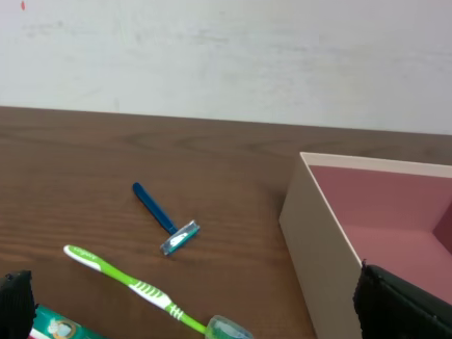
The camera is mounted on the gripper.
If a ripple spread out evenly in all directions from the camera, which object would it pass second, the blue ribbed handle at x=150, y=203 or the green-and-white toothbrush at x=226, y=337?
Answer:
the blue ribbed handle
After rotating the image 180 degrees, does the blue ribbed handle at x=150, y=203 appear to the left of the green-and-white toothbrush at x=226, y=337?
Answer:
no
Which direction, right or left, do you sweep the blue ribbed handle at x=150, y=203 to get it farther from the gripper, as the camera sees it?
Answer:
left
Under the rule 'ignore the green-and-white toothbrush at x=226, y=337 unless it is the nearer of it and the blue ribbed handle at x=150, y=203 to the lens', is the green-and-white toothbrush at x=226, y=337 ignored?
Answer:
no
